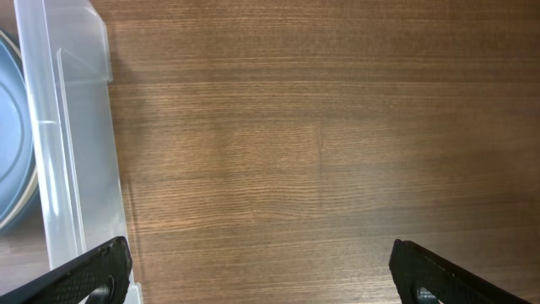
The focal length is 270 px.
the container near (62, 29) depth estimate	6.5 in
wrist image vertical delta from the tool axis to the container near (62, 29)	2.7 in up
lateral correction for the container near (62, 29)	left
